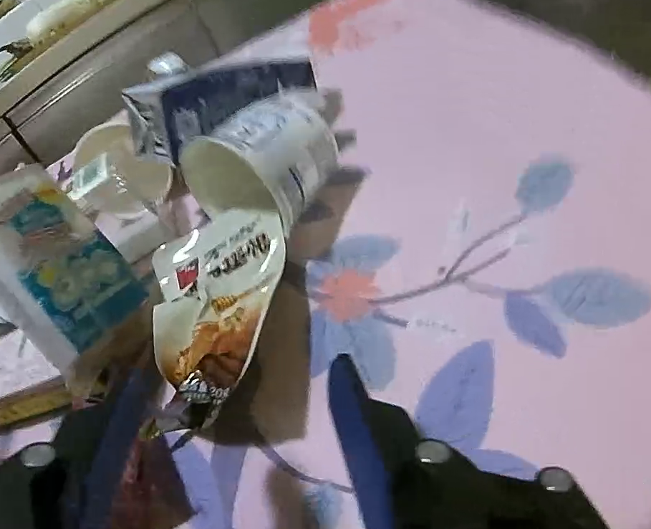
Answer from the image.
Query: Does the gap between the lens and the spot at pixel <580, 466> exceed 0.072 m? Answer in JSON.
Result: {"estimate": true}
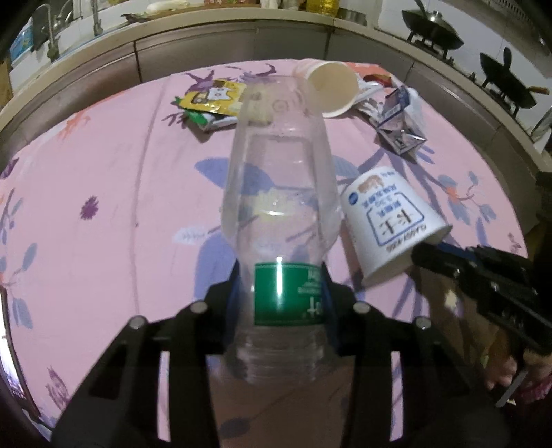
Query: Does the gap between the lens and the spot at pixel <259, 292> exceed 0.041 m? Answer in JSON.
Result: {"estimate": true}
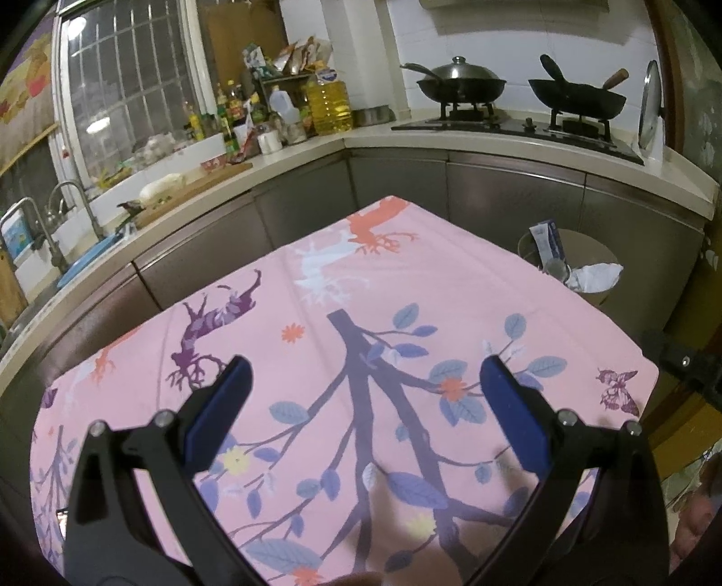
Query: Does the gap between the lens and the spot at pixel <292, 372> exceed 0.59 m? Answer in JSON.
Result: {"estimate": false}
